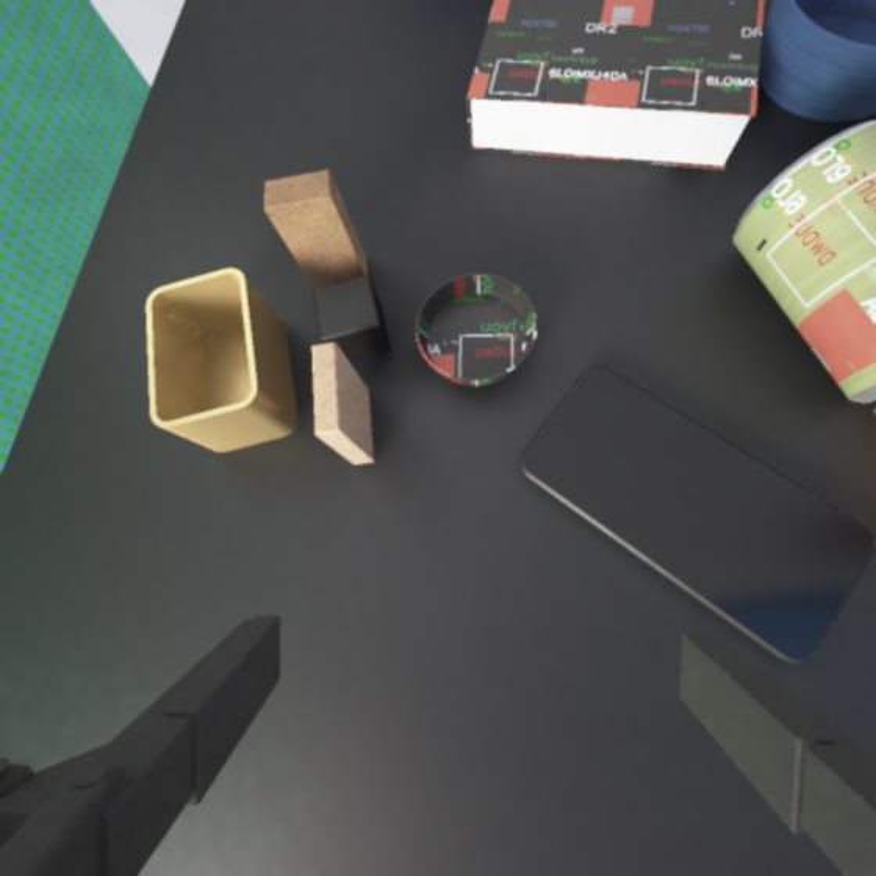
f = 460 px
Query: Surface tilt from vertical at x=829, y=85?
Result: 9°
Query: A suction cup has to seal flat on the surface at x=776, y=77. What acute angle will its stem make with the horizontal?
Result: 17°
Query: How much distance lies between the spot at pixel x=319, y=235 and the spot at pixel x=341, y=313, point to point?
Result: 5 cm
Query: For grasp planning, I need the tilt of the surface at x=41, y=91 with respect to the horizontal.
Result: 90°
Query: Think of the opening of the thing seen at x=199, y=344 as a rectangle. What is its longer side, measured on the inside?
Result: 8 cm
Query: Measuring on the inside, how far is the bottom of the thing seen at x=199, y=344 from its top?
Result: 5 cm
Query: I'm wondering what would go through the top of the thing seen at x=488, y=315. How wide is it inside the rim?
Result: 7 cm
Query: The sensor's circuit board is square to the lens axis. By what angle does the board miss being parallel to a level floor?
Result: 18°
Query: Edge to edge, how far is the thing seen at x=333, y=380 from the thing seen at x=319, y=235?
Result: 8 cm
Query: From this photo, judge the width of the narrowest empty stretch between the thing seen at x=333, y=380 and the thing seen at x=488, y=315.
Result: 4 cm
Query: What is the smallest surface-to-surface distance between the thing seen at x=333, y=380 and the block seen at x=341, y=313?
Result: 2 cm
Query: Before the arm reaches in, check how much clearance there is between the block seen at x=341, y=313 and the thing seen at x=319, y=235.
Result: 2 cm
